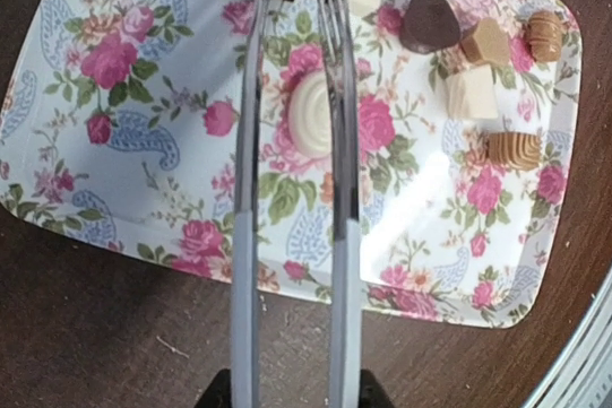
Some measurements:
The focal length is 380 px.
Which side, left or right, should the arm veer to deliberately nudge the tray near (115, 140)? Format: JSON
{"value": "left"}
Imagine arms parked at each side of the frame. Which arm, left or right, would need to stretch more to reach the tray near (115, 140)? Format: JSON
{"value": "right"}
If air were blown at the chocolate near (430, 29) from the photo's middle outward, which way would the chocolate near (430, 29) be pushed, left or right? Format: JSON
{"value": "right"}
